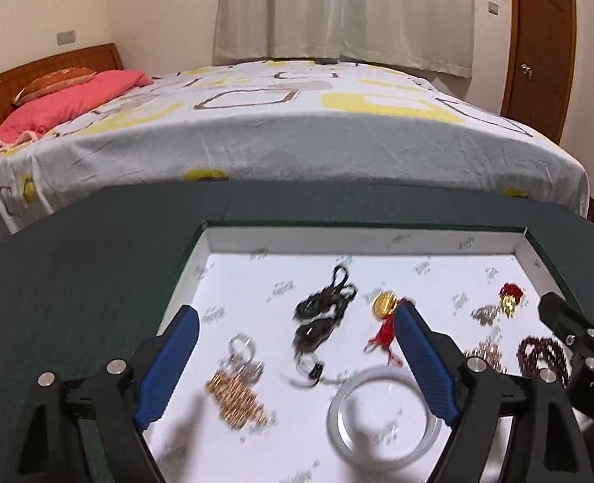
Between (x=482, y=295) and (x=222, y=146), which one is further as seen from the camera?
(x=222, y=146)

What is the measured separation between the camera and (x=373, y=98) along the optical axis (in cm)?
49.7

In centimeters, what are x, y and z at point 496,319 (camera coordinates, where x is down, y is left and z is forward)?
(6.6, -16.6, 18.4)

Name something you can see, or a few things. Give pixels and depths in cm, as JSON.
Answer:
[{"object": "bed", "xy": [275, 128], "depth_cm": 40.7}, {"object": "tray", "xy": [358, 240], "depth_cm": 24.0}, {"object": "tabletop", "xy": [65, 274], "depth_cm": 23.6}]

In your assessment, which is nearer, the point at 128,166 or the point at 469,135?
the point at 469,135

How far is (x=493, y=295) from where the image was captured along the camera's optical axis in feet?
0.66

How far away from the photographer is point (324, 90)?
0.58m

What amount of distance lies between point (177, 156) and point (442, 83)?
1791 millimetres

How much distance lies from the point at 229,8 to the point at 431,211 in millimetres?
1731

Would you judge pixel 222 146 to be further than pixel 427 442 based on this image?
Yes

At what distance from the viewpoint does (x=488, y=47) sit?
1.22 m

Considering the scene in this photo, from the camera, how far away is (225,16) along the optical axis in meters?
1.27

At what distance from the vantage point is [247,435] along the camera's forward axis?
0.435 ft

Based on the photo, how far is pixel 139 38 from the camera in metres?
1.35

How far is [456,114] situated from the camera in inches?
17.55

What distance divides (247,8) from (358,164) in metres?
1.57

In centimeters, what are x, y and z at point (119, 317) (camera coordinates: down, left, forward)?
(6.6, 15.2, 20.0)

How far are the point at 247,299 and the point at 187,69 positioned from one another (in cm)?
192.0
